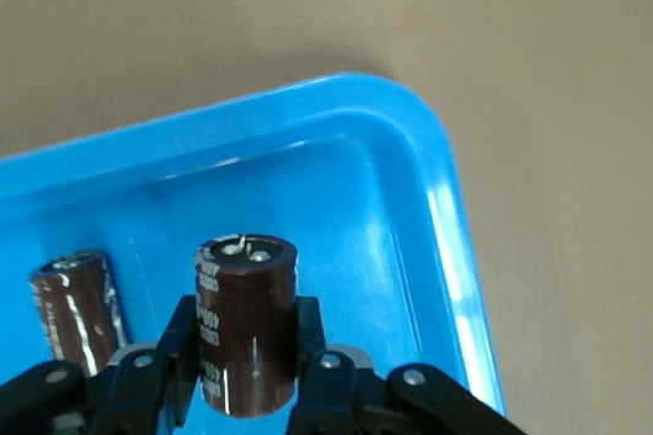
<question>Does the dark brown cylindrical electrolytic capacitor at pixel (245, 271) measure less than 1 centimeter from side to side?</question>
<answer>no</answer>
<question>I'd like the real length of the dark brown cylindrical electrolytic capacitor at pixel (245, 271), please. [cm] Digits only.</question>
<answer>5.1</answer>
<question>Report the point-to-point distance between the dark brown cylindrical electrolytic capacitor at pixel (245, 271) and the blue tray at pixel (333, 163). [cm] Digits only.</question>
<answer>8.2</answer>
<question>From this vantage point, how far off is the dark brown cylindrical electrolytic capacitor at pixel (245, 271)? [cm] Digits only.</question>
<answer>12.7</answer>
<question>I'd like the distance from the camera to the blue tray. [cm] Digits only.</question>
<answer>19.7</answer>
